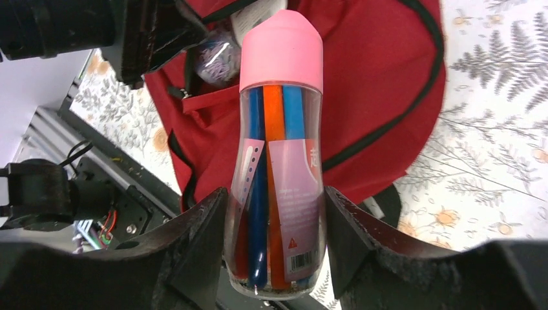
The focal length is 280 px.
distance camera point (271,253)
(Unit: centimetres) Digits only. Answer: 11.9
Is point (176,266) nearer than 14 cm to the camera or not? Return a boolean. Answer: true
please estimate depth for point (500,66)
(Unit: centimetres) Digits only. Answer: 27.9
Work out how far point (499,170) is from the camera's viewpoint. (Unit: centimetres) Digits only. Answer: 26.9
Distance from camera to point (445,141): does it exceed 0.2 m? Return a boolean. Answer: true
